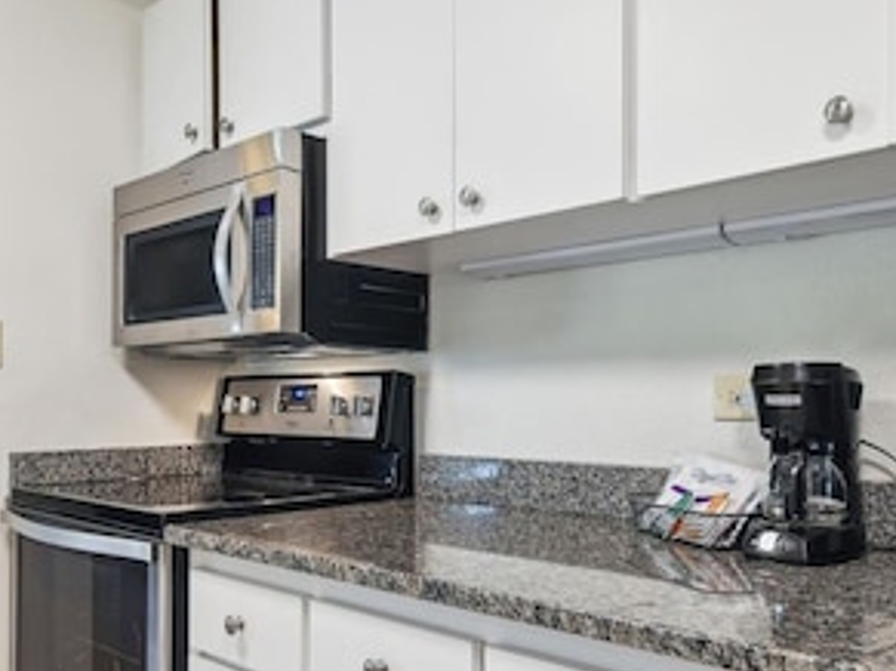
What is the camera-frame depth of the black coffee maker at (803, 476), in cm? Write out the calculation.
Opposite edges: (805, 361), (803, 564)
Real span across the view: about 29.0 cm
Apparent span = sqrt((805 - 803)^2 + (564 - 361)^2) = 203 px
Focal length: about 870 px
Distance = focal length * real span / apparent span = 870 * 29.0 / 203 = 124.3 cm
